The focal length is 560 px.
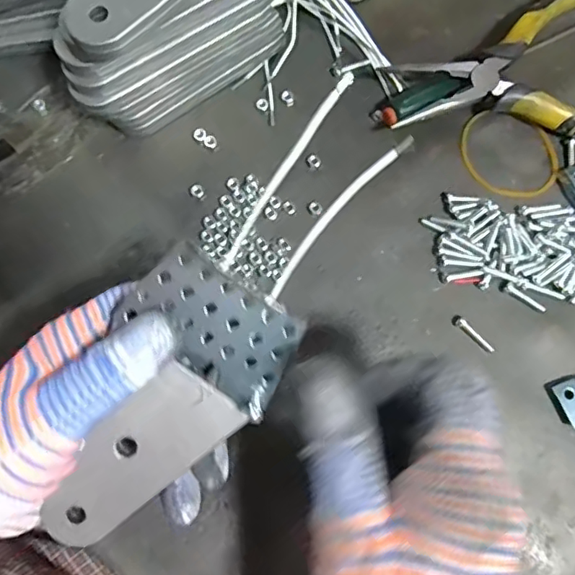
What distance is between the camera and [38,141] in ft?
1.028

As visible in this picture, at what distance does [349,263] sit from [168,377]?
0.384 ft

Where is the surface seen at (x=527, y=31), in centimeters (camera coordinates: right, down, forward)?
(13.4, -14.3, 30.5)

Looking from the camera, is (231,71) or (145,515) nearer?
(145,515)

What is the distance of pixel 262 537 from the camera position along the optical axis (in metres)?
0.274

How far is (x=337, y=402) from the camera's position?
0.670 feet

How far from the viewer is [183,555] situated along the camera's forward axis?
27.1 centimetres

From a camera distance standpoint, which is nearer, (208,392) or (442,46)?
(208,392)

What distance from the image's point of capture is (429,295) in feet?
0.979

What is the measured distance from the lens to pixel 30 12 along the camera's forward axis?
0.301 meters

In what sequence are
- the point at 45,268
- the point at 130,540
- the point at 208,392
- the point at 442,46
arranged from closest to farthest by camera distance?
the point at 208,392
the point at 130,540
the point at 45,268
the point at 442,46

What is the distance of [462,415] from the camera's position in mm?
190

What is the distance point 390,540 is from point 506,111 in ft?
0.761

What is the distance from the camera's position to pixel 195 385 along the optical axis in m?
0.233

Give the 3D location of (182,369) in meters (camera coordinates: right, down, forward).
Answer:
(-0.042, 0.033, 0.230)

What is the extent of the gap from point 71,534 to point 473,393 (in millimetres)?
175

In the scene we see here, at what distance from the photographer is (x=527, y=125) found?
1.037 ft

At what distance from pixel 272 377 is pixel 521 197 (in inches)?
6.94

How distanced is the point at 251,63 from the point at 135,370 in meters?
0.194

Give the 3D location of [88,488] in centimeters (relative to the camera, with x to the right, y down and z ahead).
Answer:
(-8.3, 8.3, 24.1)

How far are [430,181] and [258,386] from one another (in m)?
0.154

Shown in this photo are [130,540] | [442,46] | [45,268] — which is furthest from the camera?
[442,46]

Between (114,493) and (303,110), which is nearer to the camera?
(114,493)
